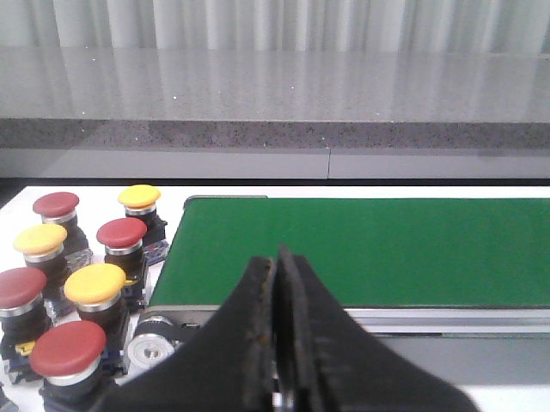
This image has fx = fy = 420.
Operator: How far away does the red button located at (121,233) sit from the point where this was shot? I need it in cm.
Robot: ~33.7 cm
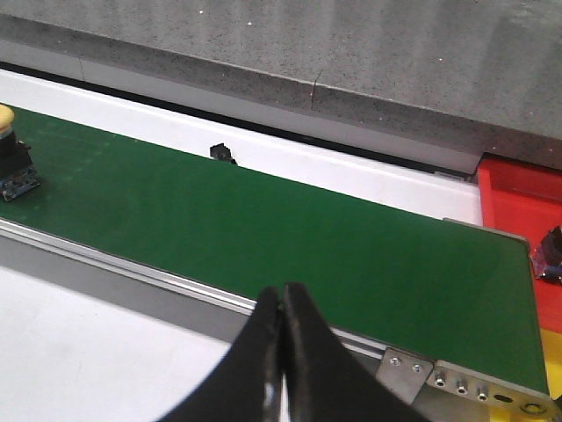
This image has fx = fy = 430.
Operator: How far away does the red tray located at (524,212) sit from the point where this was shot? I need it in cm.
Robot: ~53.2 cm
